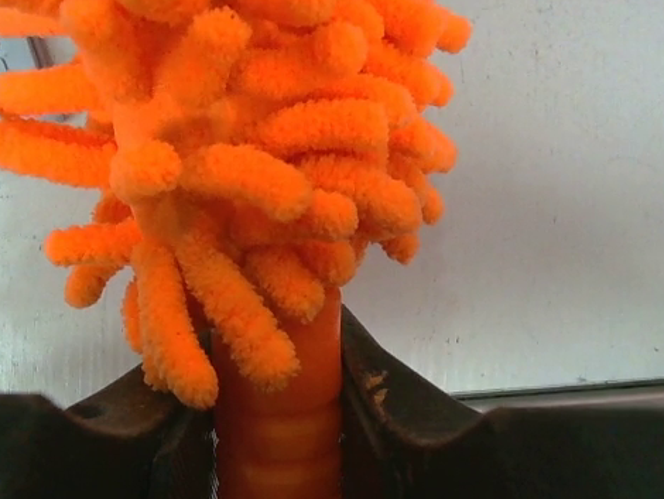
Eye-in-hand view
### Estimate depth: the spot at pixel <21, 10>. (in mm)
69 mm.

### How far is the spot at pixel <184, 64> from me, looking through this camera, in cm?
Approximately 7.2 cm.

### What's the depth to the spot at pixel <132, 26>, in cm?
I'd say 7.1 cm.

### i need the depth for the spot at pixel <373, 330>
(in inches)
8.1 in.

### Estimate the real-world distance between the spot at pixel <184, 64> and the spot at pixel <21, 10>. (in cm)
approx 2.2 cm

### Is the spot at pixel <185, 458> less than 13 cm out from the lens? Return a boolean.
true

